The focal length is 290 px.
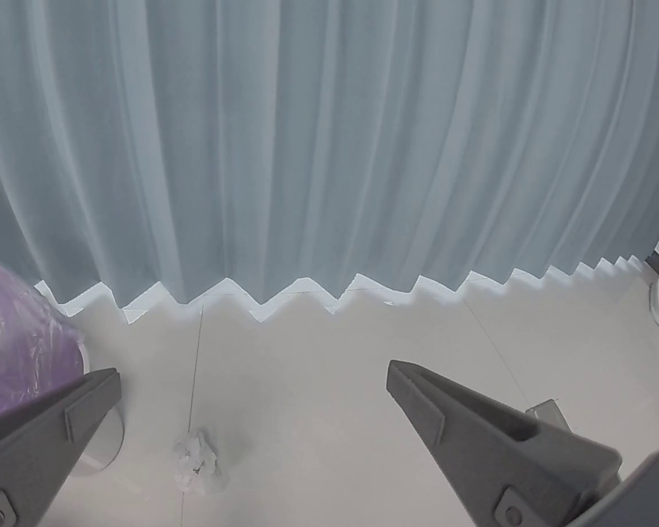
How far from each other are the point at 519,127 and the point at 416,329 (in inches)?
20.77

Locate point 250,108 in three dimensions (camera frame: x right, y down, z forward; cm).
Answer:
(-13.1, -27.5, 46.5)

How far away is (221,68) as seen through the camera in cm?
44.2

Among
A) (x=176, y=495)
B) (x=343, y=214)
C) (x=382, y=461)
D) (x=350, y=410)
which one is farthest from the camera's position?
(x=343, y=214)

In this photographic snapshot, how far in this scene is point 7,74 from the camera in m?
0.27

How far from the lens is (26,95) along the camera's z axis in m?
0.33

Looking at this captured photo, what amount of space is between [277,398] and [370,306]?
0.34 meters

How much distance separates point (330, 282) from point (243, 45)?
1.909ft

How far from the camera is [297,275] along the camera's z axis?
2.586ft

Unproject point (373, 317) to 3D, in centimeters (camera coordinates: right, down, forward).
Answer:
(11.2, 13.8, 76.4)

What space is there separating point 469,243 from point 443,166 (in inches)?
10.22

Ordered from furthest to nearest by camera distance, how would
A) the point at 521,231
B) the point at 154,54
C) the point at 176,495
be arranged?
the point at 521,231 → the point at 176,495 → the point at 154,54

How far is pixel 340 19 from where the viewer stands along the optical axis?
412 mm

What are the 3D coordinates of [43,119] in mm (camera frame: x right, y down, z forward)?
(-585, -297, 384)

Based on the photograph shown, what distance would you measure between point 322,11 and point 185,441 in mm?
790

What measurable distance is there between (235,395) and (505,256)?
81.5cm

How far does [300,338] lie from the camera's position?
2.271 feet

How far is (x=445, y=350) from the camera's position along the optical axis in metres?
0.71

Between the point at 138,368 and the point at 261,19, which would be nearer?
the point at 261,19

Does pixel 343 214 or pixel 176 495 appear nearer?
pixel 176 495

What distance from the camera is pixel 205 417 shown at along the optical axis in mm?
512

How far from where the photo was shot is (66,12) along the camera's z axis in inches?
9.96
